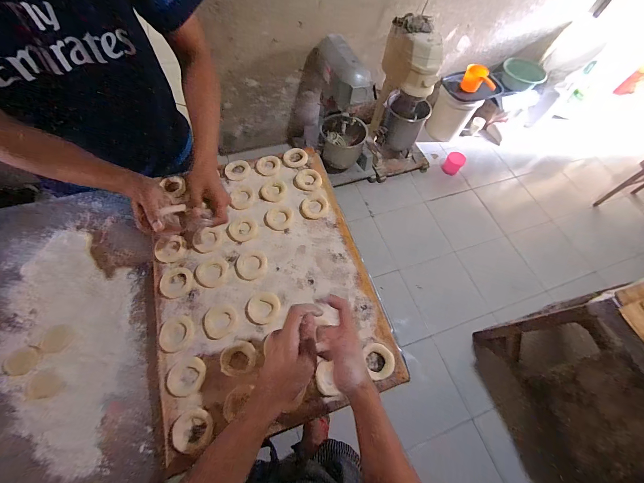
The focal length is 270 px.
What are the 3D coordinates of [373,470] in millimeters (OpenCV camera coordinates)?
(66, 293, 349)

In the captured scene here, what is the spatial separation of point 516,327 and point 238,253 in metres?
1.375

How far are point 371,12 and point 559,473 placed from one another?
2.461 m

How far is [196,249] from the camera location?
23.08 inches

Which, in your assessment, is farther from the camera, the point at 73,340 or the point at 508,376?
the point at 508,376

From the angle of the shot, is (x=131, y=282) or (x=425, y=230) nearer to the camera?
(x=131, y=282)

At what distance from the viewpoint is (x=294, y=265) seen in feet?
1.929

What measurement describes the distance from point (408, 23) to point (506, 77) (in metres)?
1.149

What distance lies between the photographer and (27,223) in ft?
2.090

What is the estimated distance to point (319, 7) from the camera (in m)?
1.429

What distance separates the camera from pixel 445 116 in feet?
6.728

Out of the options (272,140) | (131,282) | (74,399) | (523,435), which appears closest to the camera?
(74,399)

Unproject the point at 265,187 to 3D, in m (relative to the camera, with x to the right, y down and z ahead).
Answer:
(-0.140, -0.133, 0.674)

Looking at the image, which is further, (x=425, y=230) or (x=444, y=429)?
(x=425, y=230)

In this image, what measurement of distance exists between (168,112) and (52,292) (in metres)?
0.491

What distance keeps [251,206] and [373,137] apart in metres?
1.445

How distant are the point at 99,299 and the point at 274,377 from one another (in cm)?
44.3

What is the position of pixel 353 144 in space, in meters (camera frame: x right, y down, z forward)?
(0.205, -0.630, 1.768)

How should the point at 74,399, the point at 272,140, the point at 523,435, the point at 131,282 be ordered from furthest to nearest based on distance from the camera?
the point at 272,140
the point at 523,435
the point at 131,282
the point at 74,399

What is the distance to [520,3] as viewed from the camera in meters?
1.698

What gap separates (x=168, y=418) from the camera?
0.445m

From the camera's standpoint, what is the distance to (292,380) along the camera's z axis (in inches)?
13.87

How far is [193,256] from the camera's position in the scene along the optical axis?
58.0 centimetres
